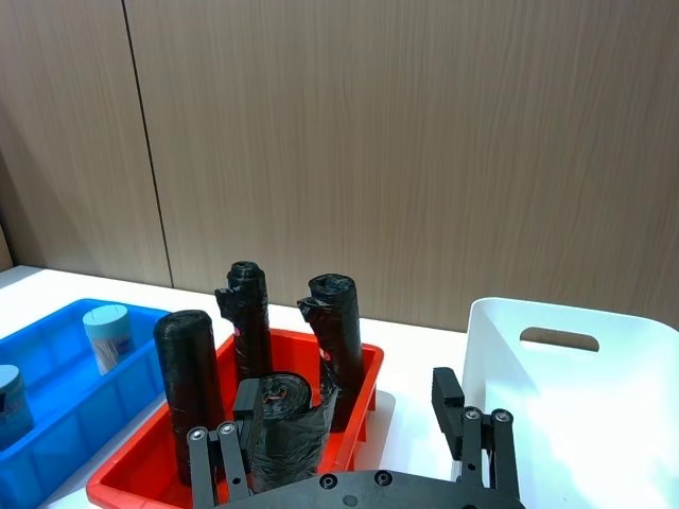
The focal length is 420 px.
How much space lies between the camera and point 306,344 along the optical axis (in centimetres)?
47.6

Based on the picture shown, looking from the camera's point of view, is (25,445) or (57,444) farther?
(57,444)

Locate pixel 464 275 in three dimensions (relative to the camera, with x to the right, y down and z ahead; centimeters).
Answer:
(17.9, 2.8, 58.8)

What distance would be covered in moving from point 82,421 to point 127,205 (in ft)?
1.415

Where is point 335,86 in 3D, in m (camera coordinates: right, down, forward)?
(-0.002, -0.222, 0.547)

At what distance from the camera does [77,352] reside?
1.830 feet

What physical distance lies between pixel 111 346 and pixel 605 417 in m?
0.561

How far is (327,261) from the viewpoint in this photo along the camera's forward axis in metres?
0.646

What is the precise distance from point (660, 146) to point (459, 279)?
0.276 m

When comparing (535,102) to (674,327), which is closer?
(535,102)

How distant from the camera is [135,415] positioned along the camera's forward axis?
18.09 inches

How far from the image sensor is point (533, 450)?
413mm

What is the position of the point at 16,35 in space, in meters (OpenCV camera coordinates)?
(-0.506, -0.347, 0.655)

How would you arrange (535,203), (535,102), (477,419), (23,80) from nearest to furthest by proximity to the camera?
(477,419), (535,102), (535,203), (23,80)

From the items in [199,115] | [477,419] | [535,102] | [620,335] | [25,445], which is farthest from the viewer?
[199,115]

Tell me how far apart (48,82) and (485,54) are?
2.199 feet

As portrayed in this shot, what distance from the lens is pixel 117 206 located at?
730 millimetres

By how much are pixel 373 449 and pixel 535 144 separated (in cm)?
39.5

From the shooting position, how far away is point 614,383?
0.447 metres

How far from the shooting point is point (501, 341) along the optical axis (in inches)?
18.80

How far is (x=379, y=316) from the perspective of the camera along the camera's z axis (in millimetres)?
654

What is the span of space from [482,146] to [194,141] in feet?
1.376

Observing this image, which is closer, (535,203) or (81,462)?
(81,462)
